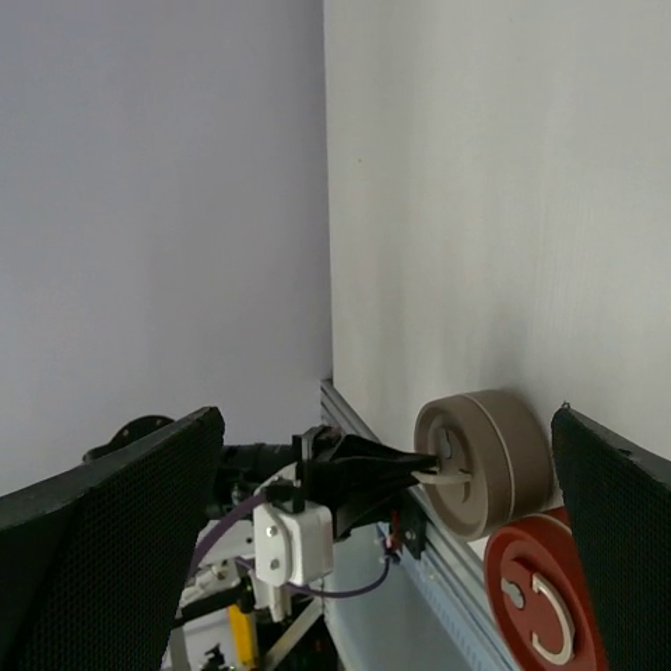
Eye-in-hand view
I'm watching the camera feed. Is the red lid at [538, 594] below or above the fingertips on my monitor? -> The red lid at [538, 594] appears below the fingertips in the picture.
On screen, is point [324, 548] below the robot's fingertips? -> Yes.
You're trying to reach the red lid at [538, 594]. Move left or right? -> Hmm, right.
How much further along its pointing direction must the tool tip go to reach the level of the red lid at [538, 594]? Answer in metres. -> Around 0.020 meters to go.
